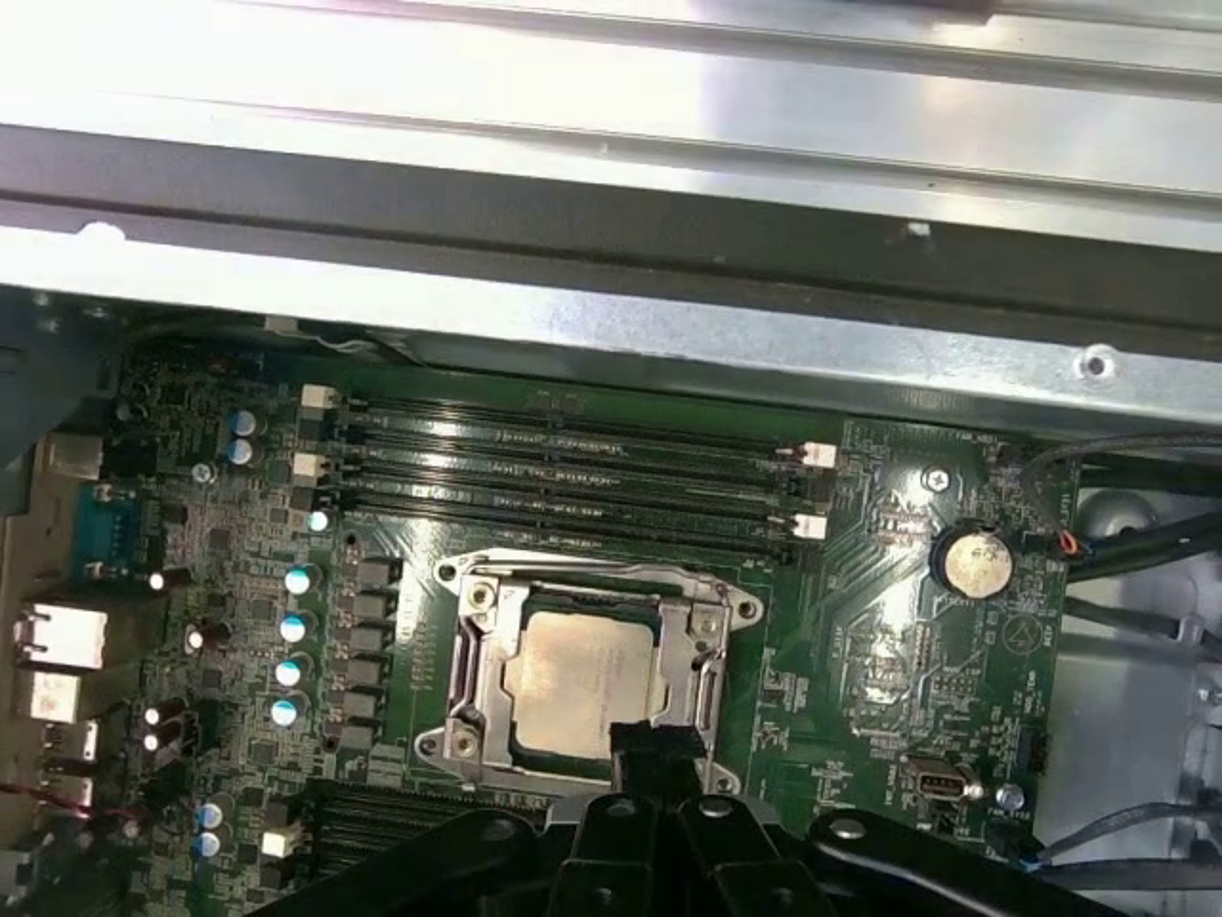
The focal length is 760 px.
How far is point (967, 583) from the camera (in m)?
0.23
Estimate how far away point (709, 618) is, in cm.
23.3
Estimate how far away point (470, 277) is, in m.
0.09
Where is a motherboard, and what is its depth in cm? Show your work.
Pixel: (413, 577)
Endpoints: (137, 635), (1058, 559)
Size in pixels = sqrt((1058 - 137)**2 + (635 - 559)**2) = 924 px
Actual size ~ 29.0 cm
Depth = focal length * actual size / size in pixels = 760 * 29.0 / 924 = 23.9 cm
